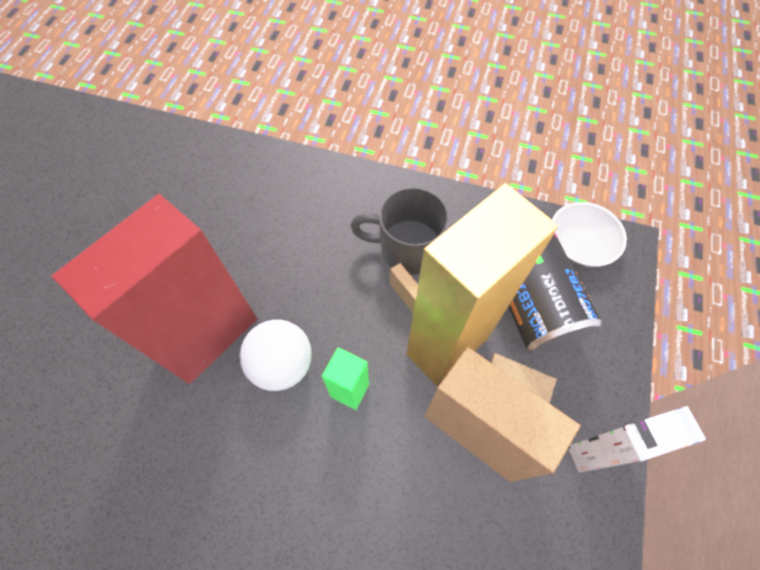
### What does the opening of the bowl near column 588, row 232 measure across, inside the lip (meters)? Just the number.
0.077

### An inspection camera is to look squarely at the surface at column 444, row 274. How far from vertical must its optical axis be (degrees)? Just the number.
89

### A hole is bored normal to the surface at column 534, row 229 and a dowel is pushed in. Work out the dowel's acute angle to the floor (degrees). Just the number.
90

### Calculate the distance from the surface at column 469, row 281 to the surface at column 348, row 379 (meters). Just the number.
0.161

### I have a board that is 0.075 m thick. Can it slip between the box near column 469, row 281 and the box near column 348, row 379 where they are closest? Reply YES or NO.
NO

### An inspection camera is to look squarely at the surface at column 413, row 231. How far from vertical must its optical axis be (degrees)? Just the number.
0

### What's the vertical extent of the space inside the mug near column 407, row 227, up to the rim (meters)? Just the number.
0.060

